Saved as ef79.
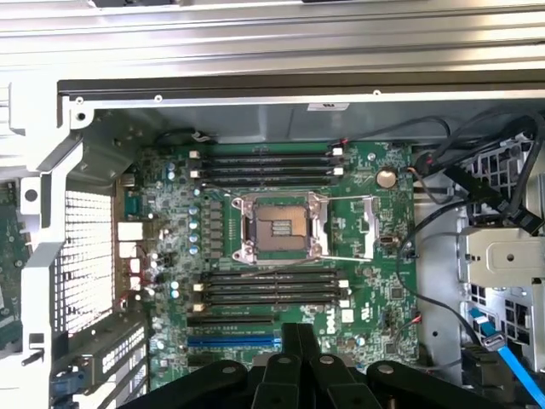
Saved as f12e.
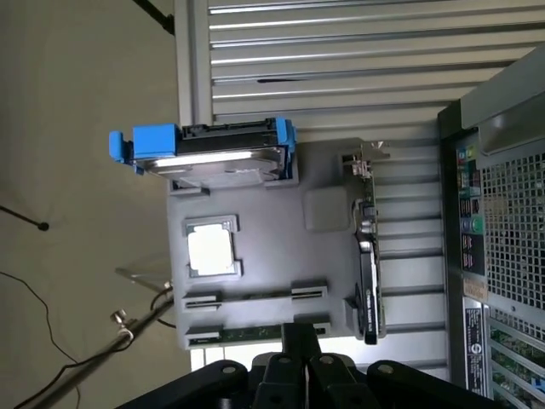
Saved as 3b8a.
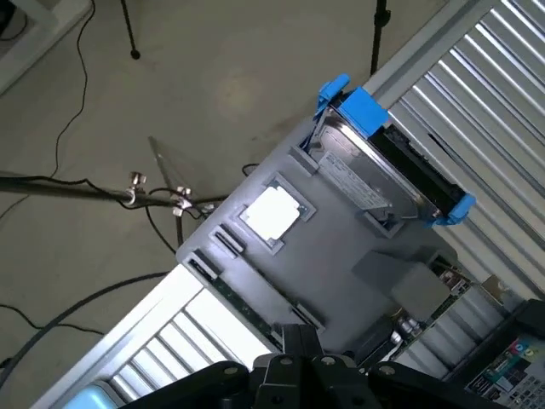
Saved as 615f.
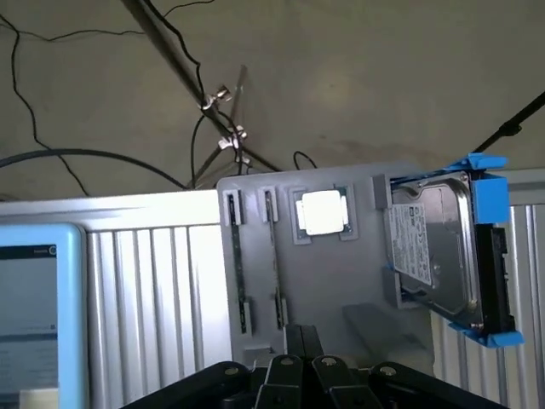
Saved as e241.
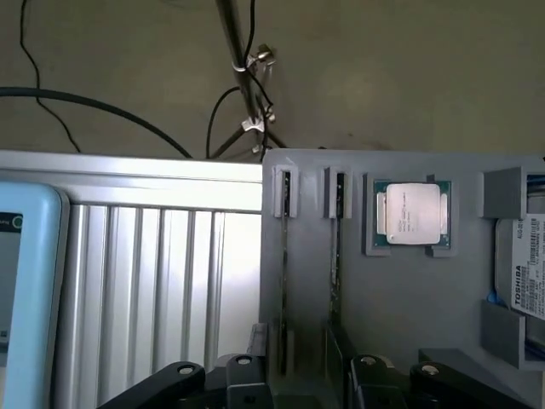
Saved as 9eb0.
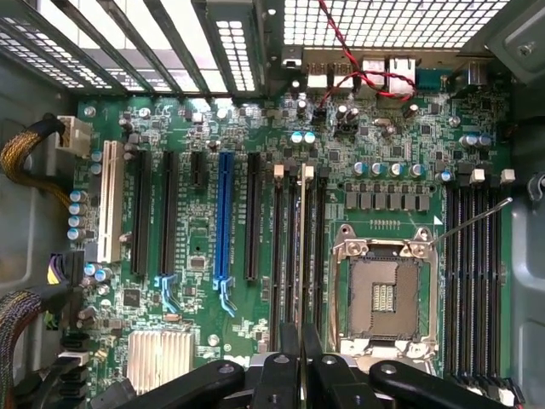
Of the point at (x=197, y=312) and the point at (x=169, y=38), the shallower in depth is the point at (x=169, y=38).
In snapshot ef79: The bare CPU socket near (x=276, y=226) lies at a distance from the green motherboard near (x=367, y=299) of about 5 in.
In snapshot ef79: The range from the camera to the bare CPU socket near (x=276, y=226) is 14 in.
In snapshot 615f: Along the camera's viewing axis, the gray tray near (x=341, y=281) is 14 in out.
